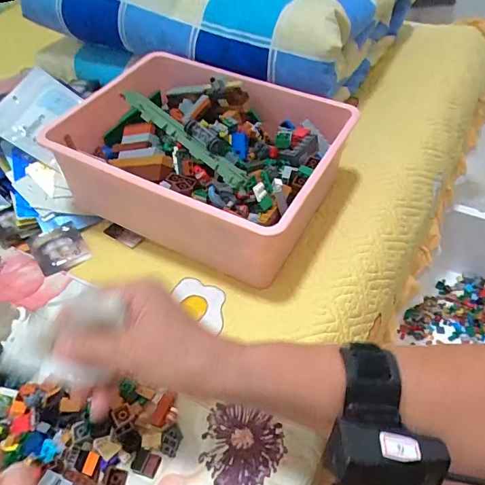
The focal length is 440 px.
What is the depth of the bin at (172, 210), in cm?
54.7
